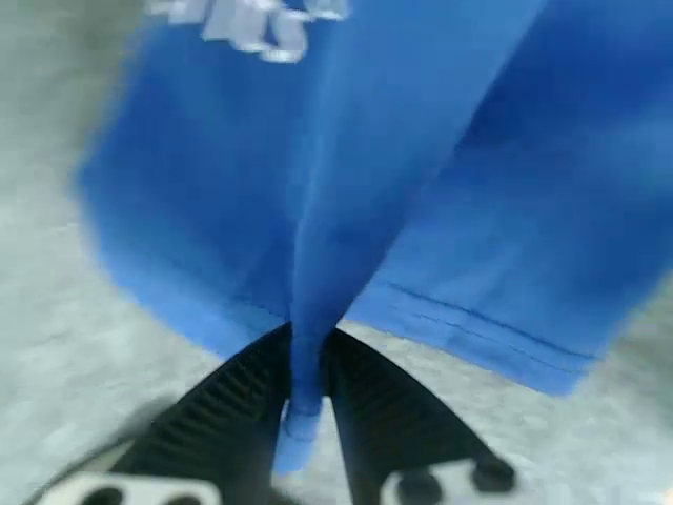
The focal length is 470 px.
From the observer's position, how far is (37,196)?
6.05 inches

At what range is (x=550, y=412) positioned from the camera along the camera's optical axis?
204 millimetres

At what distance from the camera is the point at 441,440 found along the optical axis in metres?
0.086

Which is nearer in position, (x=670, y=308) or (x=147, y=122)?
(x=147, y=122)

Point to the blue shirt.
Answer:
[400, 179]

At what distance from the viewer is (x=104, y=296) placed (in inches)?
6.64

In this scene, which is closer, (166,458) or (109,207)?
(166,458)

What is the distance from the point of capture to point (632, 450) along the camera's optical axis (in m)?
0.215

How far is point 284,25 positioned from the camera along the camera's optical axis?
0.434ft

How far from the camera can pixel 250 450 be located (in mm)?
86

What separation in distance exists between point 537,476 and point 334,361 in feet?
0.504

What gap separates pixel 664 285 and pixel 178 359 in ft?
0.615

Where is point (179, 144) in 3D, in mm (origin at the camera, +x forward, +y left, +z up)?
(143, 47, 33)

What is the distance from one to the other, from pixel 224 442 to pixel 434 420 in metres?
0.040

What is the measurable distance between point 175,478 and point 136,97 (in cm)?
10.7

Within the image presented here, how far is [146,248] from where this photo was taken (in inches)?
6.13

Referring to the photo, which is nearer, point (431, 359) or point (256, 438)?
point (256, 438)

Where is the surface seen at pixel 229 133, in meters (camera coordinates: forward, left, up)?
(0.142, 0.031, 0.036)
